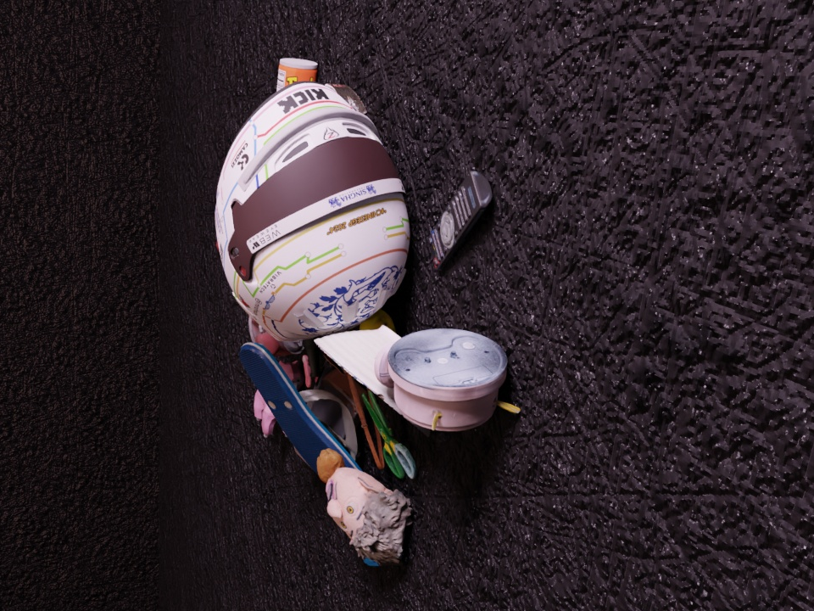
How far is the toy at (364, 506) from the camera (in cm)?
102.5
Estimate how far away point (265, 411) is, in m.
1.397
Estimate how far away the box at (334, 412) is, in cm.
120.8
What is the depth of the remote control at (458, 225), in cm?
84.3
